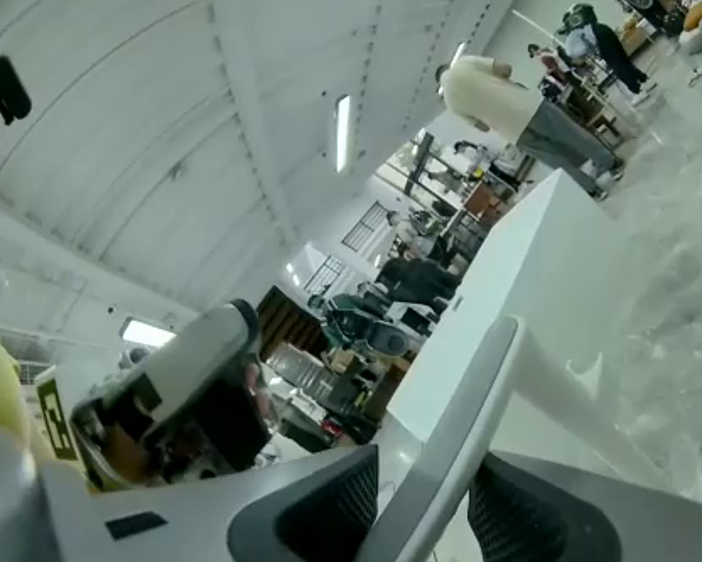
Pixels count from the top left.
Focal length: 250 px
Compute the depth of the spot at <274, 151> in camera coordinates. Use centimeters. 288.2 cm
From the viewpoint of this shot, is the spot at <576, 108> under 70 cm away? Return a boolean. False
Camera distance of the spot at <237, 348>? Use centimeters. 13.6 cm
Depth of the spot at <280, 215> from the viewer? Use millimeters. 3611 mm
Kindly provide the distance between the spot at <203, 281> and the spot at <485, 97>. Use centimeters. 338.0 cm
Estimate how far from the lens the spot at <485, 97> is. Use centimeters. 148.7 cm
